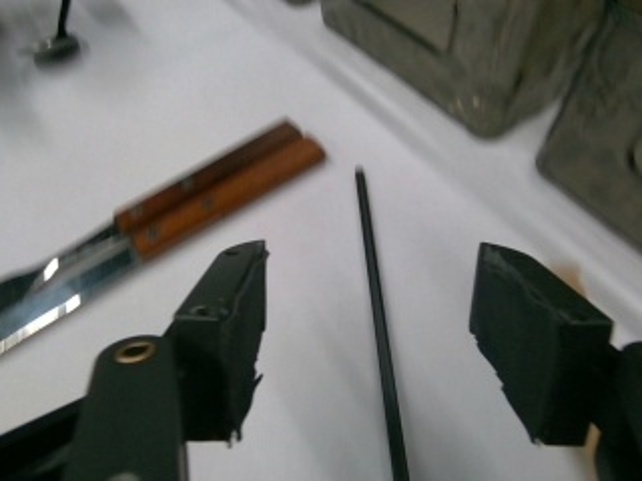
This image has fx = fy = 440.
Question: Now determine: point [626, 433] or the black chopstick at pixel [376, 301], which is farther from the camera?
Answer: black chopstick at pixel [376, 301]

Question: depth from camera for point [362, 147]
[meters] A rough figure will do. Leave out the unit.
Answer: 0.22

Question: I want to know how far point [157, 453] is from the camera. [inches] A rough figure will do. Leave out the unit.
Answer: 2

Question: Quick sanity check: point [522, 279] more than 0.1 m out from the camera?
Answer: no

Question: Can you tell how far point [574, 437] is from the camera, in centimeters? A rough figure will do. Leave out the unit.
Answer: 7

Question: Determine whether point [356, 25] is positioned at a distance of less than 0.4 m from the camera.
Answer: yes

